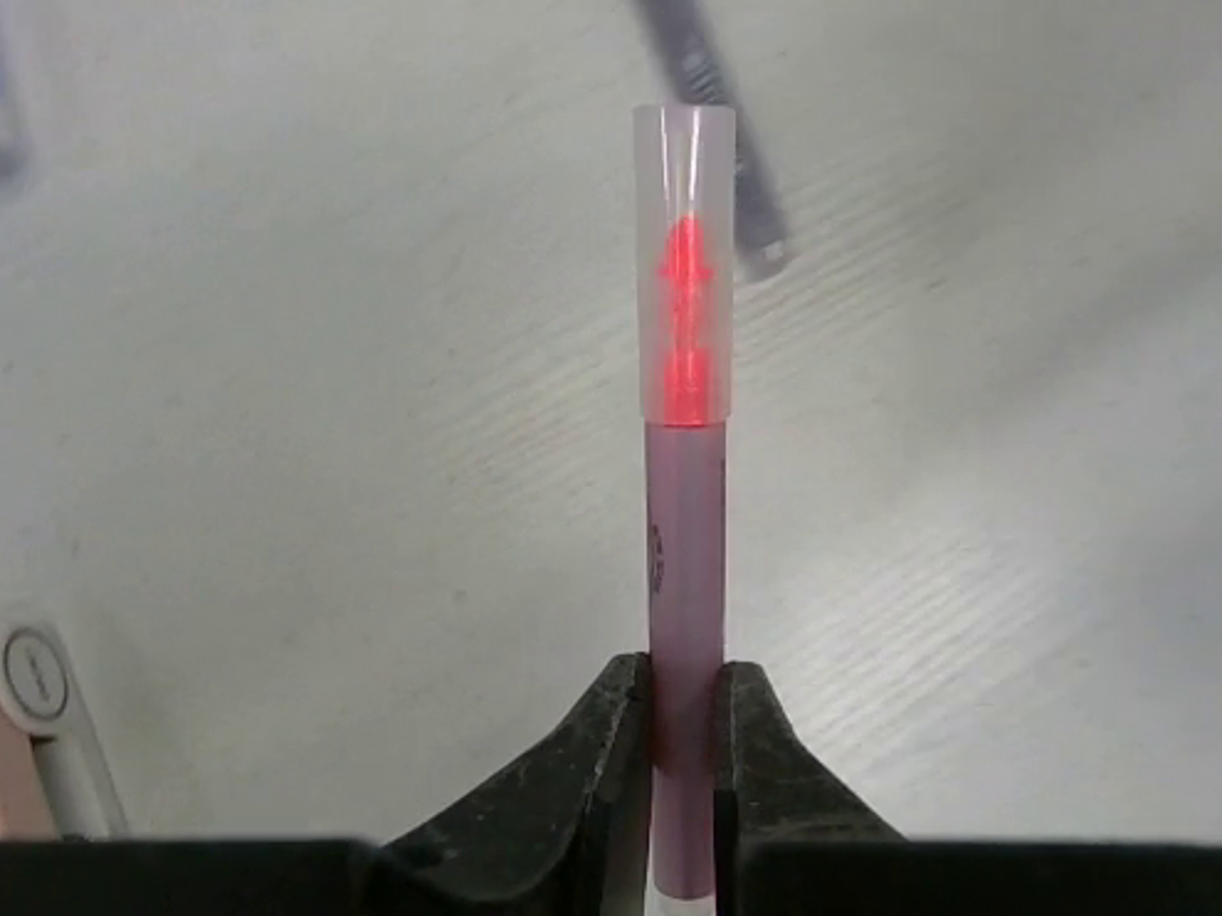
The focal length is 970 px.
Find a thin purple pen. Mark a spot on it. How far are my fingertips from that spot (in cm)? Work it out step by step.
Where the fingertips would meet: at (689, 684), depth ≈ 14.9 cm
Thin purple pen: at (685, 144), depth ≈ 11.8 cm
Forward = object depth - fingertip depth = 11.8 - 14.9 = -3.1 cm
Right of the fingertips ≈ 0.1 cm
Down from the fingertips ≈ -6.9 cm
Total distance = √(forward² + right² + down²) = √((-3.1)² + 0.1² + (-6.9)²) = 7.6 cm
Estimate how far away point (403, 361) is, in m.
0.232
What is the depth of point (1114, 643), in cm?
25.9
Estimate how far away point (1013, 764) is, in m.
0.257
